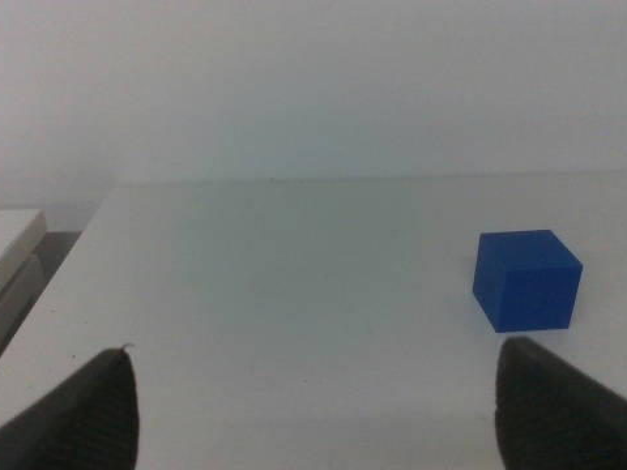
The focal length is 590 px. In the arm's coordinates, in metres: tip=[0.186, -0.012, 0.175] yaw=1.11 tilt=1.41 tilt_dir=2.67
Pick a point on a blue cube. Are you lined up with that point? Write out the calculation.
Blue cube: pixel (527, 276)
Where the gripper would land if lowered straight down: below the image
Offset right in the image ≈ 0.147 m
Offset up in the image ≈ 0.225 m
Image right, in the arm's axes = (cos(yaw), sin(yaw)) = (cos(1.11), sin(1.11)) = (0.445, 0.896)
Image up, in the arm's axes = (-sin(yaw), cos(yaw)) = (-0.896, 0.445)
Move = offset right * image right + offset up * image up = 0.147 * (0.445, 0.896) + 0.225 * (-0.896, 0.445) = (-0.136, 0.232) m
Goal = tip + move = (0.186, -0.012) + (-0.136, 0.232) = (0.050, 0.220) m
Distance to move = sqrt((-0.136)^2 + 0.232^2) = 0.269 m
Lined up (within 0.02 m)? 0.269 >= 0.02, so no
